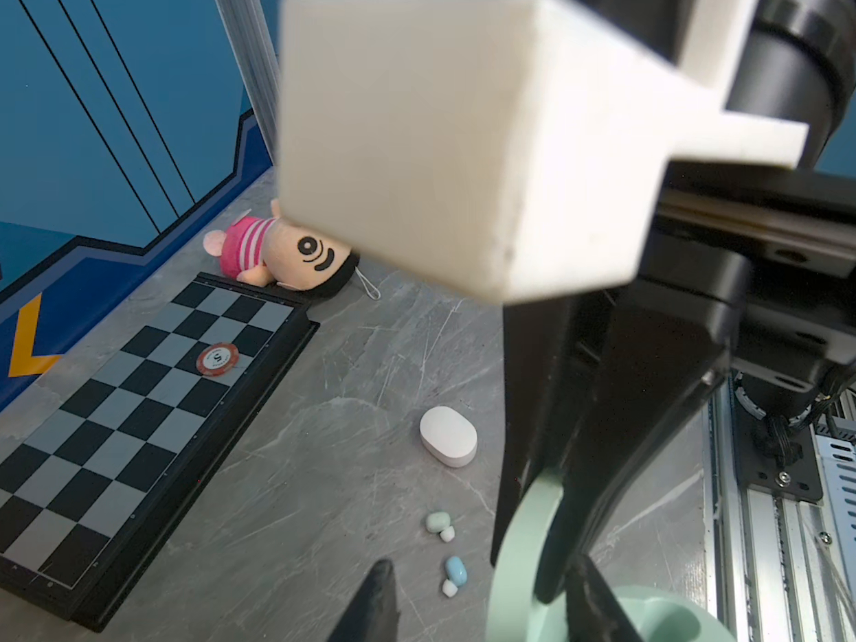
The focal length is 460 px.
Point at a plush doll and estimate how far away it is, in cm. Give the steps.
Location: (267, 251)
Opposite edges: (232, 225), (335, 293)
Size in pixels = √((335 − 232)² + (293 − 225)²) = 123 px
True size ≈ 15.5 cm
Distance from the camera = focal length × true size ÷ size in pixels = 460 × 15.5 ÷ 123 = 58.0 cm
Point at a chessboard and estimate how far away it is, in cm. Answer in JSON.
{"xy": [61, 526], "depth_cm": 37.2}
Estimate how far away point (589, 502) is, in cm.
10.5
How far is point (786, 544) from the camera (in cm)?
40.1
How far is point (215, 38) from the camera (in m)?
0.684
